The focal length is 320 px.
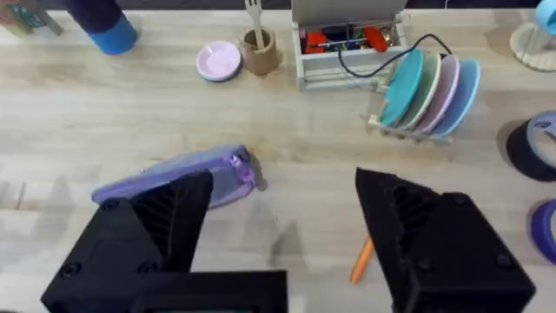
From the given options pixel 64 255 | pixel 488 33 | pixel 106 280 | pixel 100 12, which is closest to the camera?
pixel 106 280

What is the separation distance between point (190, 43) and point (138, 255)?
0.556 metres

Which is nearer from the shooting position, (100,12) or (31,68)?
(100,12)

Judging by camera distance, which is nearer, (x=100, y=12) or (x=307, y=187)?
(x=307, y=187)

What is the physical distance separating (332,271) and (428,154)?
0.233 m

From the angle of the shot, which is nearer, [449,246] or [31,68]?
[449,246]

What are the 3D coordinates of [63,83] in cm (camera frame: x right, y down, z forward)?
(-39.8, -12.5, 58.0)

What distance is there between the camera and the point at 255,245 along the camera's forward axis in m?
0.456

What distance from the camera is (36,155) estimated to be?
528 millimetres

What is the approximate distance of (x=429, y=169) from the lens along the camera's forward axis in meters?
0.486

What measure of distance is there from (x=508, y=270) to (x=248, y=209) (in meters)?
0.396

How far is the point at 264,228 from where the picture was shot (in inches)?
18.31

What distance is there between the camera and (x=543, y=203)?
1.499 feet

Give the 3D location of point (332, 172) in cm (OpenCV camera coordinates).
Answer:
(7.8, 3.2, 49.1)

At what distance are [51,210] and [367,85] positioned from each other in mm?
545

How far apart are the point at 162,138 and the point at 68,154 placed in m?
0.158

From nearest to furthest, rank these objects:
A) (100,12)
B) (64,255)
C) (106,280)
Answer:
(106,280)
(64,255)
(100,12)

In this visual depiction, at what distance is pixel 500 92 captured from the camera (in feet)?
1.732

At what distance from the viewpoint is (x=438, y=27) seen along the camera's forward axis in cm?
58.4

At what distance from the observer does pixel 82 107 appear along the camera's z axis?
1.835 feet

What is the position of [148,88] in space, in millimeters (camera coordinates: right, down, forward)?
(-237, -114, 568)

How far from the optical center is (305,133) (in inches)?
20.41

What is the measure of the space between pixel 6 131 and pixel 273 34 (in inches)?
19.24
